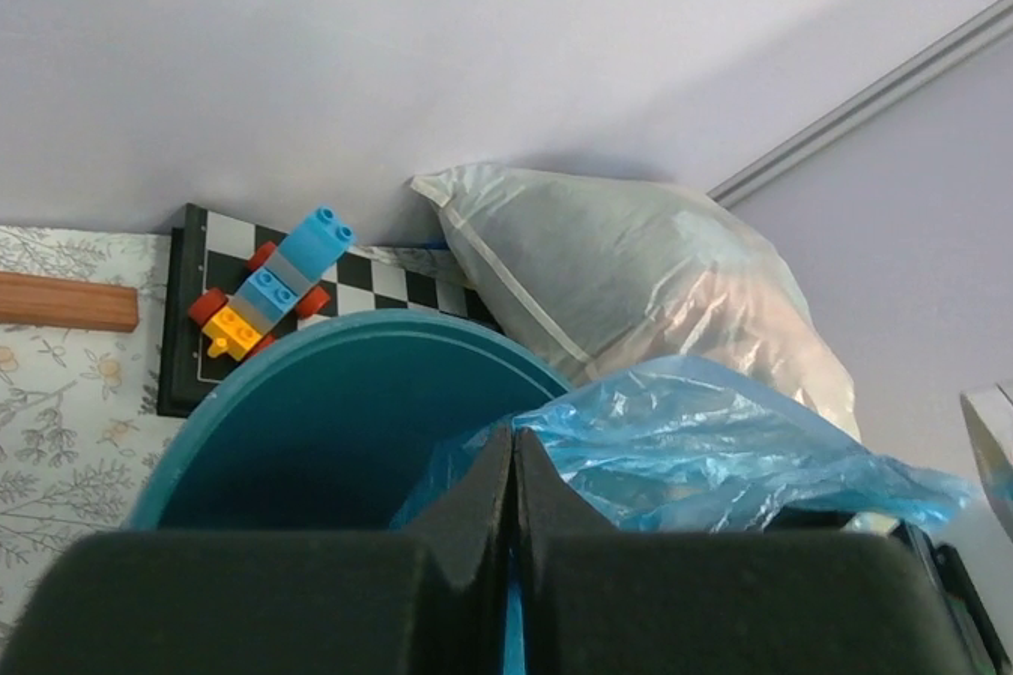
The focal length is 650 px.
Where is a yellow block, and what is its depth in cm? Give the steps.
Position in the image: (227, 328)
Opposite edges: (209, 356), (245, 320)
Size in pixels = √((245 - 209)² + (356 - 320)²) = 51 px
Real size ≈ 3.4 cm
Distance from the camera = focal length × real size / size in pixels = 650 × 3.4 / 51 = 43.3 cm
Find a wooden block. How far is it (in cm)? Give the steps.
Position in the image: (14, 298)
Opposite edges: (52, 326), (56, 278)
Size in pixels = √((56 - 52)² + (326 - 278)²) = 48 px
Real size ≈ 3.2 cm
Distance from the camera = focal length × real size / size in pixels = 650 × 3.2 / 48 = 43.3 cm
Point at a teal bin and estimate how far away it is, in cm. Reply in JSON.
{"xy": [284, 405], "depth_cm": 24.7}
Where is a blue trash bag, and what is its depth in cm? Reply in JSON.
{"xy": [687, 450], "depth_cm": 17.7}
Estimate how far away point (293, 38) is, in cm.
37.7
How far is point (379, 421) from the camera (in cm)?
30.5
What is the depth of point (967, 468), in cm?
76.2
